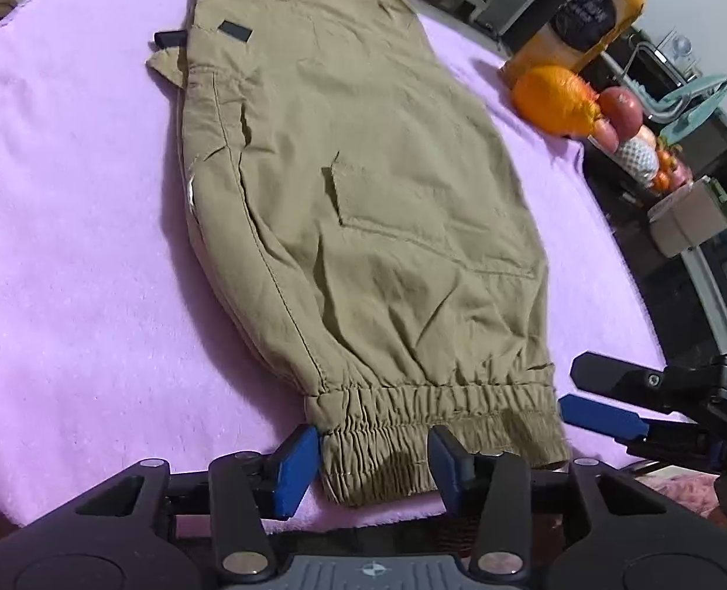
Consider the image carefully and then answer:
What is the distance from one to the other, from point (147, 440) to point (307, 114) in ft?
0.66

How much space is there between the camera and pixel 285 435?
0.17 meters

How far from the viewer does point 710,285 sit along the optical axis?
7.171 feet

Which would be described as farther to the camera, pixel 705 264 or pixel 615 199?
pixel 705 264

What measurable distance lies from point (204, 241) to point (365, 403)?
9.4cm

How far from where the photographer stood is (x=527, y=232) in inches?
11.99

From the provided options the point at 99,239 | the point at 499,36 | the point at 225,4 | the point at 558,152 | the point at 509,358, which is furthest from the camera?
the point at 499,36

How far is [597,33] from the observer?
434 millimetres

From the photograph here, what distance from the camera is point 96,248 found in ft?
0.54

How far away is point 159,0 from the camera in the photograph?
0.29m

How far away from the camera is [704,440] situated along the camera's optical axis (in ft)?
0.56

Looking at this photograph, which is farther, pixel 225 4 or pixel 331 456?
pixel 225 4

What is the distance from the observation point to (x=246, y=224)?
18.0 centimetres

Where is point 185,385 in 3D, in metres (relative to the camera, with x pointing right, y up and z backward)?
(-0.070, -0.034, -0.158)

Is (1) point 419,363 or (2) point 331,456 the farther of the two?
(1) point 419,363

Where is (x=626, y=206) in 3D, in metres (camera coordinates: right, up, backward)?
(0.422, 0.153, -0.608)

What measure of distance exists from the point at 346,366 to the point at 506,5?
251.0cm

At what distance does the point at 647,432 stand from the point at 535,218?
0.23 meters

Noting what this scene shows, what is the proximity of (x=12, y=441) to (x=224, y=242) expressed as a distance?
0.12 m

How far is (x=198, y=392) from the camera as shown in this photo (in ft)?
0.52

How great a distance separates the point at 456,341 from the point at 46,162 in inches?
8.85

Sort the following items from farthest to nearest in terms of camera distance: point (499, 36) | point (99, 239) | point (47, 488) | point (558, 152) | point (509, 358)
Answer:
point (499, 36) > point (558, 152) > point (509, 358) > point (99, 239) > point (47, 488)

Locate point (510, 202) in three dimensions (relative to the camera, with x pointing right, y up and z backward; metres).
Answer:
(0.112, 0.073, -0.319)
